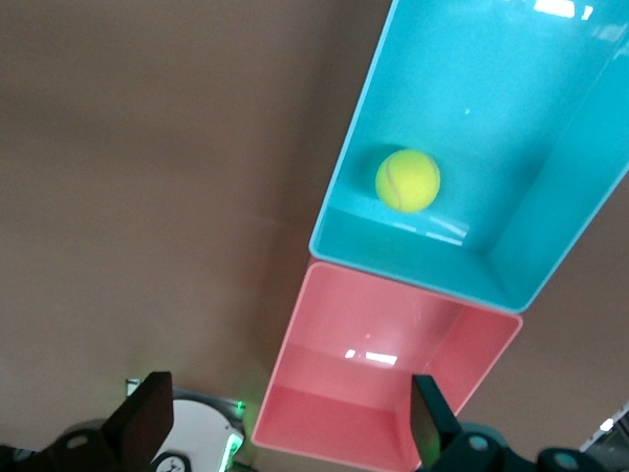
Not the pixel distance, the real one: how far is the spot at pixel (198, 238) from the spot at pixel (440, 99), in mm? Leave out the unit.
328
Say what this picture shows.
A blue bin holding a tennis ball sits next to an empty pink bin on a brown surface, with dark gripper parts at the bottom edge.
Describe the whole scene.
A blue bin with a yellow-green tennis ball inside and an empty pink bin sit side by side on a plain brown surface. Dark gripper fingers reach in from the bottom of the view. Near the lower left is a round white object with glowing green lights.
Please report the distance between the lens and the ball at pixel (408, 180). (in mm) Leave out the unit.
399
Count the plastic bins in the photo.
There are two plastic bins.
